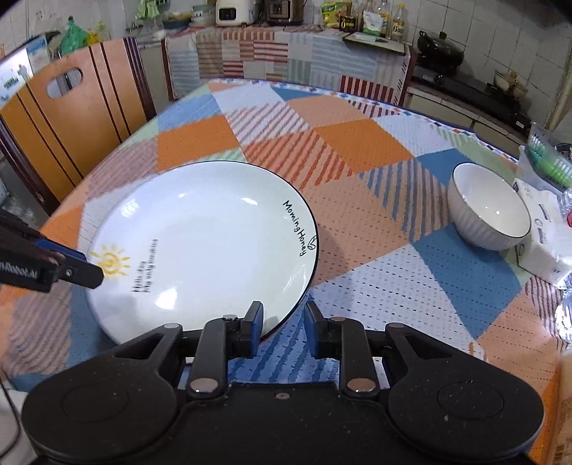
1. Please estimate how far pixel (157, 357) lies from pixel (404, 220). Measure in centimetres. Just the number.
28.7
2. Let me know the depth of pixel (201, 50). Measure in centimetres. Just the number.
111.4
3. Is pixel (260, 367) or is pixel (423, 147) the farther one from the camera?
pixel (423, 147)
4. Which is nearer to the camera, would you say: pixel (378, 166) or pixel (388, 353)?
pixel (388, 353)
